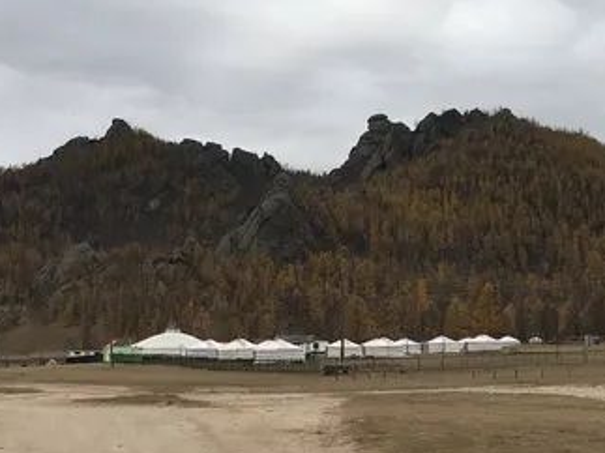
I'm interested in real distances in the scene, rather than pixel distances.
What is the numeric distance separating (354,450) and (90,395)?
3719cm

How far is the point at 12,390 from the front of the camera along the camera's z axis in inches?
2686

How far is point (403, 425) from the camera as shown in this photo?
2891cm

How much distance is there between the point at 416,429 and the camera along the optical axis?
89.6ft

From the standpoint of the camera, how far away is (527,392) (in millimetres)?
49238

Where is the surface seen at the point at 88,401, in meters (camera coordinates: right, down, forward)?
(-10.69, 8.95, 51.59)

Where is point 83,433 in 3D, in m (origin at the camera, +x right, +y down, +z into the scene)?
(-6.69, 6.43, 31.39)

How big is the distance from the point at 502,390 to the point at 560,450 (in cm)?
3207

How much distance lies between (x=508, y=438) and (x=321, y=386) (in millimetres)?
42707

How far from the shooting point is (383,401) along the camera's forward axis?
44.6 meters

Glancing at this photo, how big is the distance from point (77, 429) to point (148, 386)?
37259 millimetres

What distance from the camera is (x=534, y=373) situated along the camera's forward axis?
228ft

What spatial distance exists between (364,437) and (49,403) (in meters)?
28.9

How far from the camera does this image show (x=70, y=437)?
3025 centimetres

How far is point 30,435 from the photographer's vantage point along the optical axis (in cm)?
3143

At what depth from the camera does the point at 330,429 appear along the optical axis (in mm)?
29302

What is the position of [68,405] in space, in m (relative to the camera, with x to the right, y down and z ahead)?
(-11.04, 8.61, 48.66)
